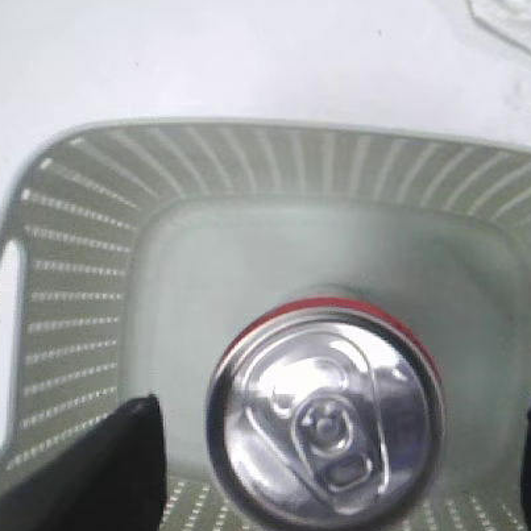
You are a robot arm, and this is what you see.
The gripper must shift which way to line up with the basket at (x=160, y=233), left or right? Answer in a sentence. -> I'm going with left.
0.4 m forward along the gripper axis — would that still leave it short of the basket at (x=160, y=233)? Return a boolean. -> false
